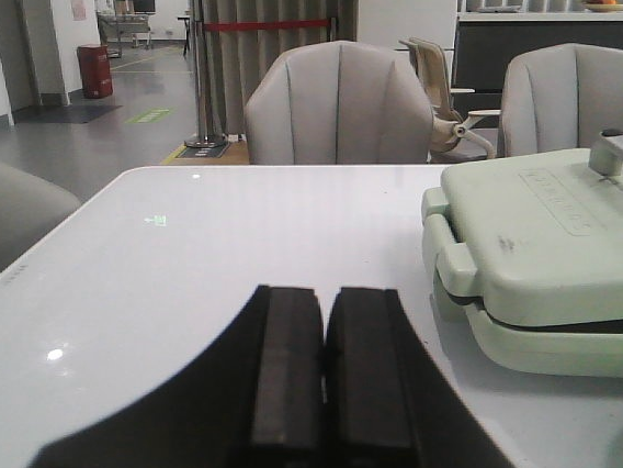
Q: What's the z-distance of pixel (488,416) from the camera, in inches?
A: Around 14.5 in
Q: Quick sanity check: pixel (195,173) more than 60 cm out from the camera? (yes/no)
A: Yes
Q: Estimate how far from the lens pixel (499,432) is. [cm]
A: Around 35.6 cm
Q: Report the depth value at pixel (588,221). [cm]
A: Around 39.9 cm
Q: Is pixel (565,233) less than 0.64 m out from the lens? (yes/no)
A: Yes
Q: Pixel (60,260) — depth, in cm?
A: Around 59.8 cm
